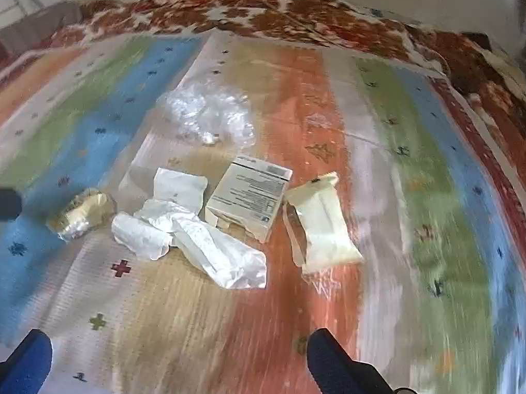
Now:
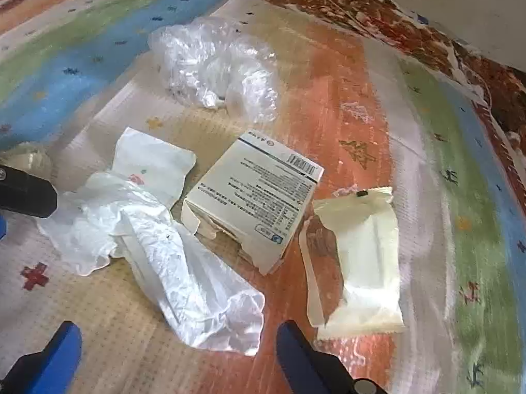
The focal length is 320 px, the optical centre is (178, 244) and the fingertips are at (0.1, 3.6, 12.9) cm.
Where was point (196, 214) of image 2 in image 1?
[214, 214]
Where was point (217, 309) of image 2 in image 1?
[237, 265]
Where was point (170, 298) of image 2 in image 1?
[210, 261]
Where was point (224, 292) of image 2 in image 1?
[240, 256]
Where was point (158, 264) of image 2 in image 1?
[199, 244]
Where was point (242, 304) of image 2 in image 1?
[251, 261]
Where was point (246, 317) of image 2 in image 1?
[255, 268]
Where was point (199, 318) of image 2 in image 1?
[228, 271]
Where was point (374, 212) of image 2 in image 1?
[319, 189]
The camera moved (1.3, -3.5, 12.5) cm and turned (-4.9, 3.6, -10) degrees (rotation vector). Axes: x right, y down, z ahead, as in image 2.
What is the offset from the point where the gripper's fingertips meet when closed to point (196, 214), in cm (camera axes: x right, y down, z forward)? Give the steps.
Same point in image 1: (214, 214)
Lens distortion: too large to triangulate
Depth ≈ 19.6 cm
Right of the camera = (x − centre x) × depth / focal length = (196 − 178) × 19.6 / 320 = 1.1 cm
Down from the camera = (y − centre y) × depth / focal length = (214 − 244) × 19.6 / 320 = -1.8 cm
From the fingertips = (right, down, depth) − fingertips = (1.1, -1.8, 19.6) − (0.1, 3.6, 12.9) = (1.0, -5.4, 6.7) cm
Between the fingers? no
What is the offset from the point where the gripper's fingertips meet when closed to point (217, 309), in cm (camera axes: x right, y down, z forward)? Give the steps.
Same point in image 1: (237, 265)
Lens distortion: small
With the camera's turn undone = (237, 265) rotated by (4.9, -3.6, 10) degrees = (214, 246)
Parallax in y = 246 − 309 = -63 px
Pixels from centre = 246 − 244 = 2 px
Depth = (focal length × move down − pixels from centre × move ahead) / parallax = (320 × (-3.5) − 2 × 12.5) / (-63) = (-1120 − 25) / (-63) = -1145 / (-63) = 18.2 cm
Right of the camera = (x − centre x) × depth / focal length = (217 − 178) × 18.2 / 320 = 2.2 cm
Down from the camera = (y − centre y) × depth / focal length = (309 − 244) × 18.2 / 320 = 3.7 cm
From the fingertips = (right, down, depth) − fingertips = (2.2, 3.7, 18.2) − (0.1, 3.6, 12.9) = (2.1, 0.1, 5.3) cm
Between the fingers? no
